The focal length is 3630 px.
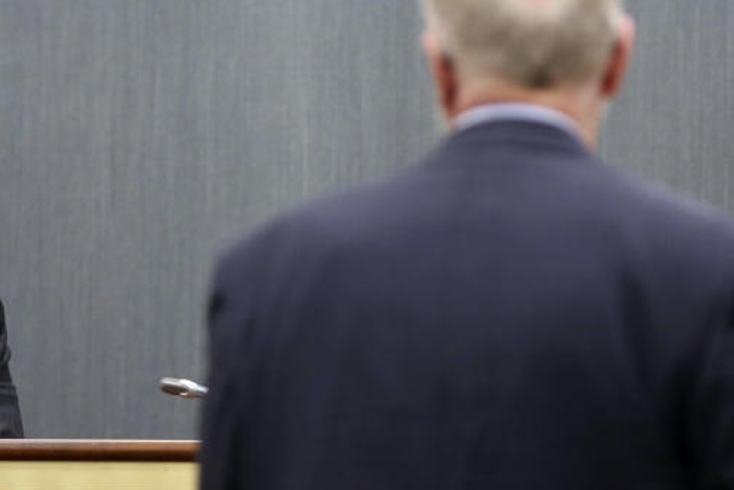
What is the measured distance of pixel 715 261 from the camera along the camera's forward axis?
117 inches

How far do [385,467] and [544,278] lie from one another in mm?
209

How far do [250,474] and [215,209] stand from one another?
7.41 m

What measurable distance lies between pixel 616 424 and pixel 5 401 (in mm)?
4492

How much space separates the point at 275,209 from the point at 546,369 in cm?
761

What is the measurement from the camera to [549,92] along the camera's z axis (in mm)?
3158

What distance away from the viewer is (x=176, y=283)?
10614 millimetres

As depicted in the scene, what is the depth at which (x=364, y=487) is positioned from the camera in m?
3.03

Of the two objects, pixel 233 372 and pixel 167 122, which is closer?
pixel 233 372

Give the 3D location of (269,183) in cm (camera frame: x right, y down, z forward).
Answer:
(-28, -18, 1058)

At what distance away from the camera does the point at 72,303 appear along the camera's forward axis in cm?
1064

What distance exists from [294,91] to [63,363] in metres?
1.04

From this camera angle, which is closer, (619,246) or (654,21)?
(619,246)

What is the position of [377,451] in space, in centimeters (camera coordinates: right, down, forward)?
(1, 17, 301)

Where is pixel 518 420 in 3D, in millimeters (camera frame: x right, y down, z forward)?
(122, 142, 2938)

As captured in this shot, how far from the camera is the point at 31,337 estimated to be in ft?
34.9

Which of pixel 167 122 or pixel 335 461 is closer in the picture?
pixel 335 461

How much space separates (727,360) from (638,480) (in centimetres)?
12

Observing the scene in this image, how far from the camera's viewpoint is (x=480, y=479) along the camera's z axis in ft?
9.71

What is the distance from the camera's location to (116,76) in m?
10.6

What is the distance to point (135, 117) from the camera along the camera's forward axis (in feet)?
34.9
